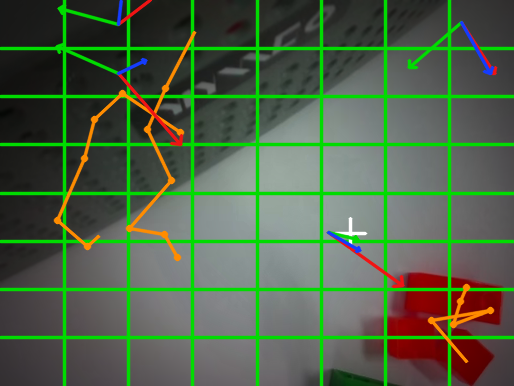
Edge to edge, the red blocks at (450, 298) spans 0.015 m.
